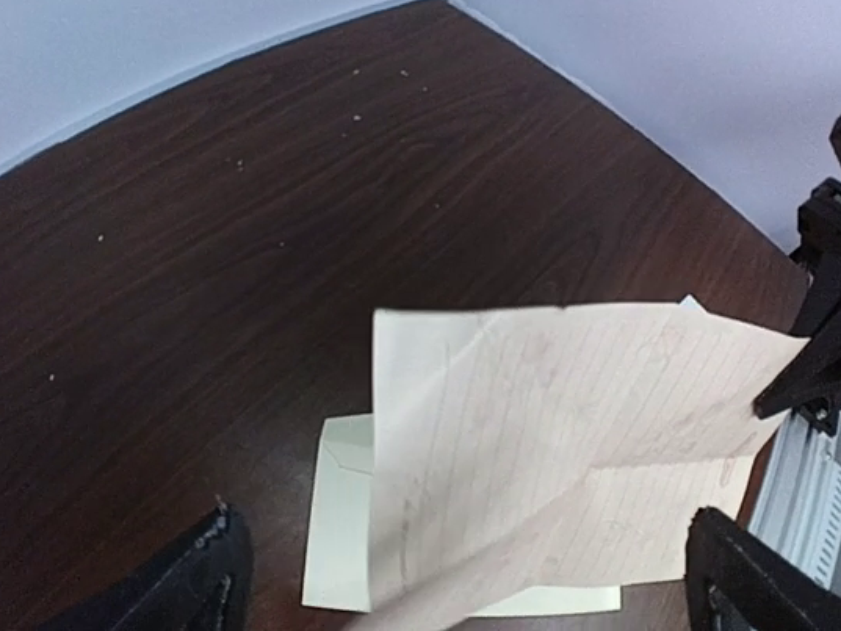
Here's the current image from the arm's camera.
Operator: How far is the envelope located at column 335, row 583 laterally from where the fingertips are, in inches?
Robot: Left by 3.2 inches.
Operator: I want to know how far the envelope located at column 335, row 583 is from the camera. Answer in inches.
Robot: About 10.9 inches.
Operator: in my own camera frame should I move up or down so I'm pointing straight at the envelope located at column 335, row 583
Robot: Down.
